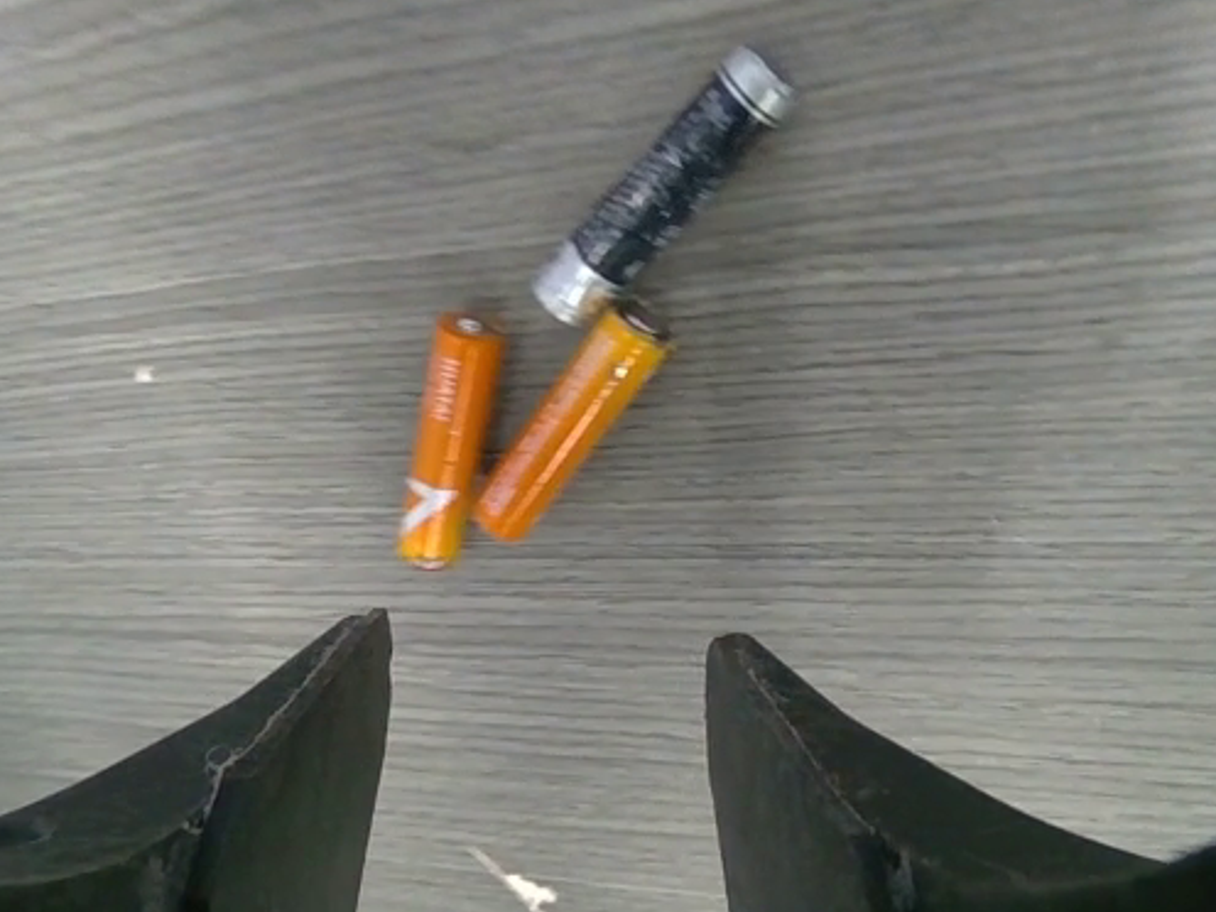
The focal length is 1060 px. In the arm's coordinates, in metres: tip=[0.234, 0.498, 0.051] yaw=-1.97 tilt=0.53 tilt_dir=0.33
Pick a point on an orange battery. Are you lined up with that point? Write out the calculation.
Orange battery: pixel (621, 354)
Going straight down, the gripper lands at: (614, 556)
Error right in the picture ~ 0.004 m
Error up in the picture ~ 0.037 m
Picture right, in the arm's axes = (cos(yaw), sin(yaw)) = (cos(-1.97), sin(-1.97)) = (-0.389, -0.921)
Picture up, in the arm's axes = (-sin(yaw), cos(yaw)) = (0.921, -0.389)
Move = error right * picture right + error up * picture up = 0.004 * (-0.389, -0.921) + 0.037 * (0.921, -0.389) = (0.033, -0.018) m
New position = tip + move = (0.234, 0.498) + (0.033, -0.018) = (0.267, 0.480) m
Distance to move = sqrt(0.033**2 + (-0.018)**2) = 0.038 m
Lined up (within 0.02 m)? 0.038 >= 0.02, so no
